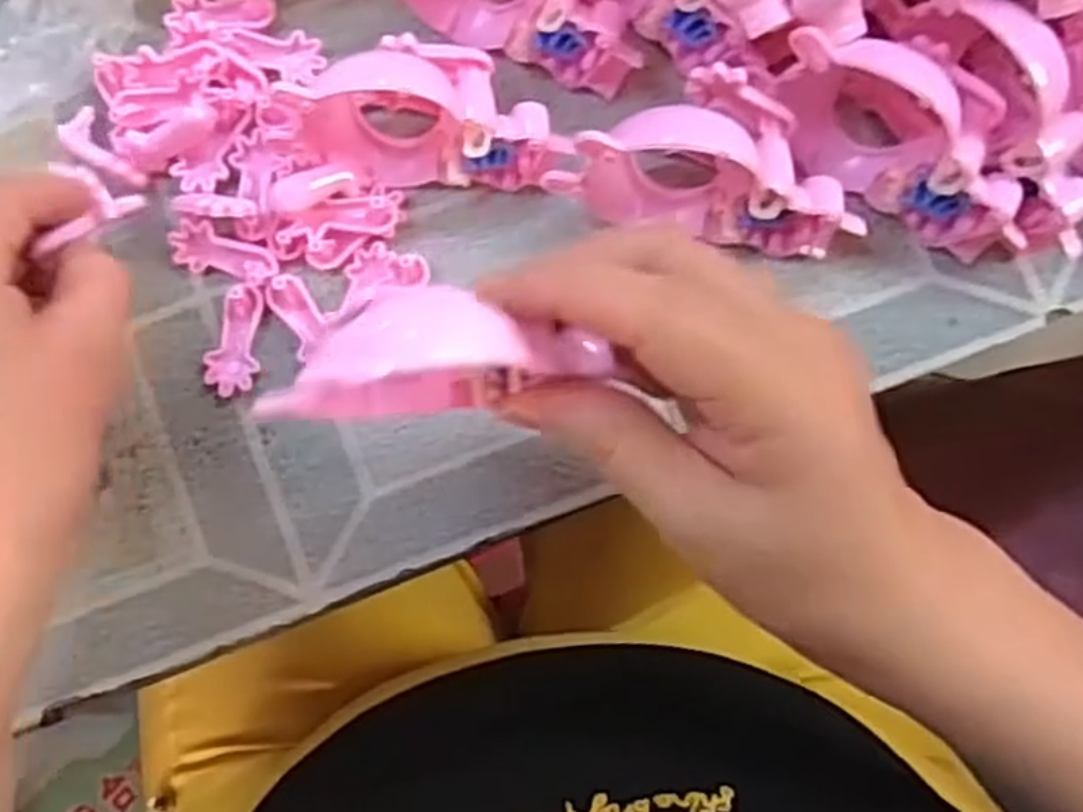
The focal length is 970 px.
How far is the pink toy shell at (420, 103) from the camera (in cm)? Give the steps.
Edges: (302, 138), (572, 144)
Actual size ≈ 9.2 cm
Apparent size = √((572 - 302)² + (144 - 138)²) = 270 px
Depth = focal length × actual size / apparent size = 970 × 9.2 / 270 = 33.1 cm
